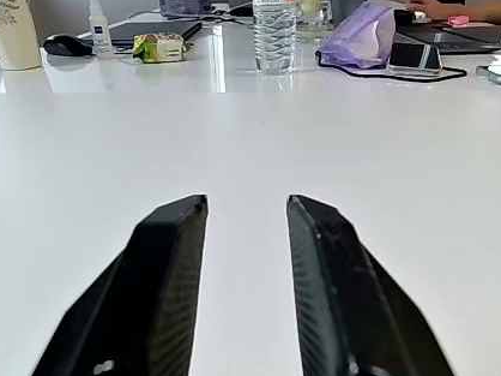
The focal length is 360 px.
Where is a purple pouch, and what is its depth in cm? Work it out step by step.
Pixel: (360, 43)
Endpoints: (333, 31), (394, 38)
Span in pixels = √((394 − 333)² + (38 − 31)²) = 61 px
True span ≈ 10.9 cm
Depth = focal length × true span / span in pixels = 360 × 10.9 / 61 = 64.3 cm
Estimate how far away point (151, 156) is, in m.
0.34
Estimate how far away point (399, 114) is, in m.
0.42
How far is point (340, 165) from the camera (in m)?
0.32
